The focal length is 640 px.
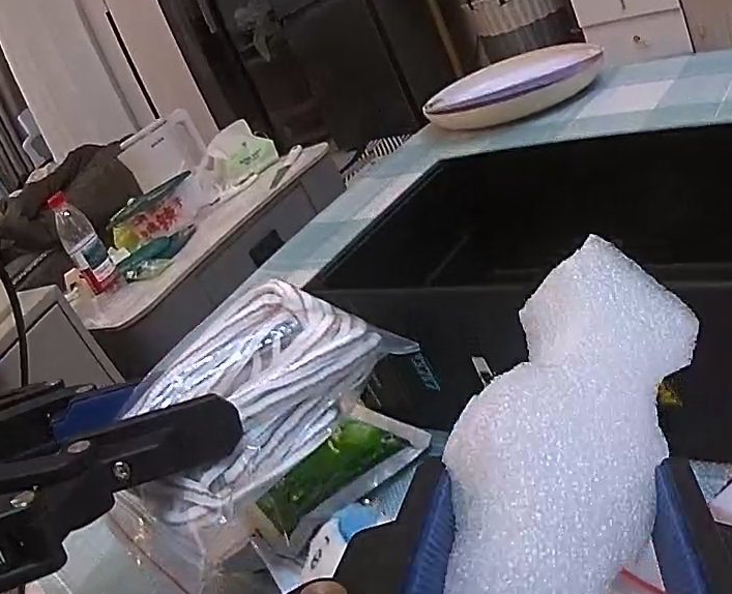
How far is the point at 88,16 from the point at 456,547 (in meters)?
4.04

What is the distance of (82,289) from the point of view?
4.099 feet

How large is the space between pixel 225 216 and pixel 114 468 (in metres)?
1.08

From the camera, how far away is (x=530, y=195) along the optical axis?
302mm

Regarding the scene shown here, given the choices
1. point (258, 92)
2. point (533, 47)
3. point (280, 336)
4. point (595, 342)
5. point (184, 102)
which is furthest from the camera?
point (184, 102)

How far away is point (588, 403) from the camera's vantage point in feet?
0.35

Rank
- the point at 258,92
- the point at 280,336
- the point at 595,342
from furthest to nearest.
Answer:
the point at 258,92 > the point at 280,336 > the point at 595,342

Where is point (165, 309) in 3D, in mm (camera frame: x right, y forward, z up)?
(-332, 1003, -18)

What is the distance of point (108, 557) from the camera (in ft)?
1.01

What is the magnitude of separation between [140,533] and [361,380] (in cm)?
9.1

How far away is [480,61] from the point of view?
7.616 ft

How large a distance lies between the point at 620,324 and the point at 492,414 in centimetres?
3.8

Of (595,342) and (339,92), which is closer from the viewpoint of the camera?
(595,342)

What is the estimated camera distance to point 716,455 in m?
0.18

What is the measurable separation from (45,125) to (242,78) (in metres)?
1.36

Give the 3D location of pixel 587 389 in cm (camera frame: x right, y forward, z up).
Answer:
(4.0, 11.1, -1.7)

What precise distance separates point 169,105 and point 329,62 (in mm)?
1343

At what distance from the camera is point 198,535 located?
16.9cm

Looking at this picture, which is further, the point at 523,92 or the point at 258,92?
the point at 258,92

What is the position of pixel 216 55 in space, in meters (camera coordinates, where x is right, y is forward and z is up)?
(-0.827, 3.058, 1.211)

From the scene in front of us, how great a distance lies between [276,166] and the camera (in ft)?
4.47

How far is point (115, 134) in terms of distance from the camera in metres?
3.63
